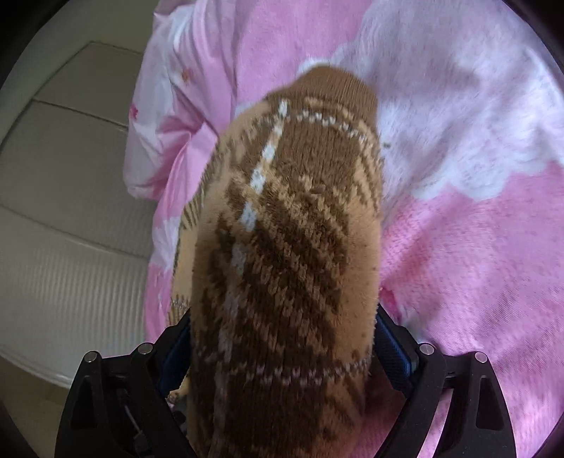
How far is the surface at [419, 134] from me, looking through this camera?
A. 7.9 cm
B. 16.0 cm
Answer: A. 7.9 cm
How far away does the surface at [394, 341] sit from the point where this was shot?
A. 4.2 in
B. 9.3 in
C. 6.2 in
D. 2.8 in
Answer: D. 2.8 in
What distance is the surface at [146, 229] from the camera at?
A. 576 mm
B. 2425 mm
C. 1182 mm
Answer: C. 1182 mm
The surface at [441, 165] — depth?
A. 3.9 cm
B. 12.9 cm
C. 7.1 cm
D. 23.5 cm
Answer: C. 7.1 cm
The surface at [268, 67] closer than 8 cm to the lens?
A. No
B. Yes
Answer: A. No
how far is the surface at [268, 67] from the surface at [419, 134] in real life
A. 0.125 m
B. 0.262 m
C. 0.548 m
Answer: A. 0.125 m
